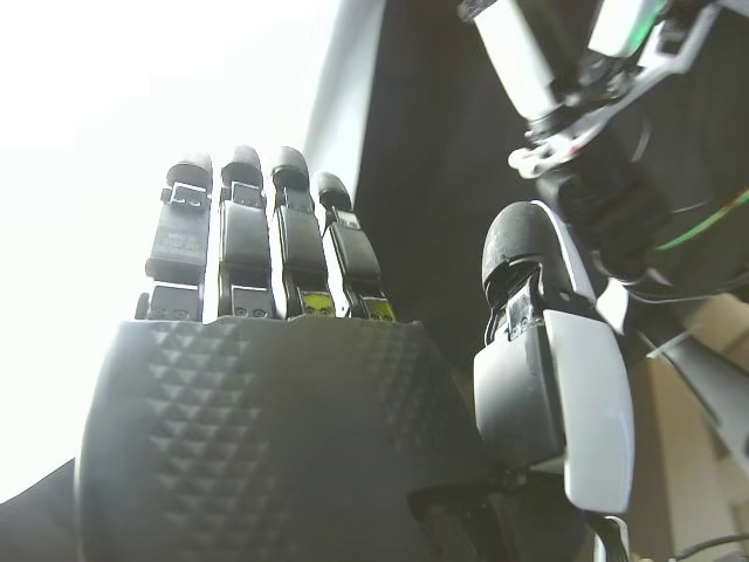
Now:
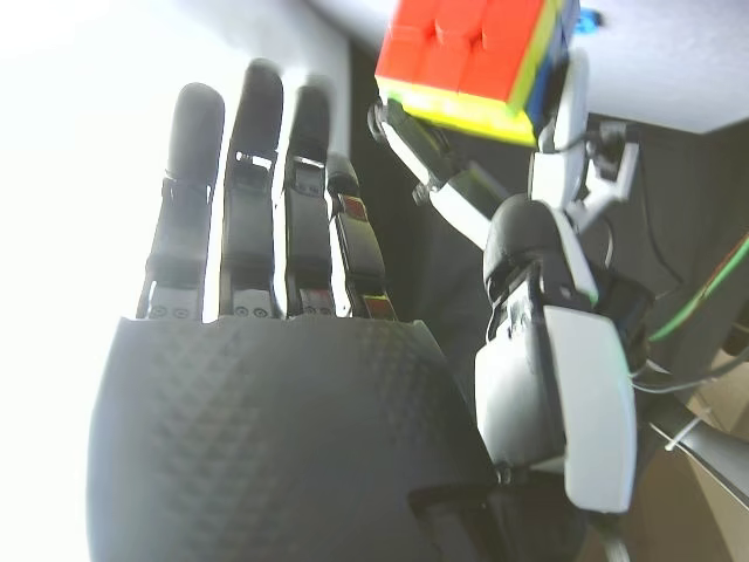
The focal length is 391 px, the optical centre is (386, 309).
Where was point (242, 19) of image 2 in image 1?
out of view
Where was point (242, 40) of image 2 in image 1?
out of view
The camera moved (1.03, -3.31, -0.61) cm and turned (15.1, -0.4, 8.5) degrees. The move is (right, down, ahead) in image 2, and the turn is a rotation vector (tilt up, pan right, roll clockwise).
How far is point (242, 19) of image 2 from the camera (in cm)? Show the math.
Match in image 1: out of view, so can't triangulate
Estimated depth ≈ 41.2 cm
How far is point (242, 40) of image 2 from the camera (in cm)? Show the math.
Match in image 1: out of view, so can't triangulate
Estimated depth ≈ 41.8 cm
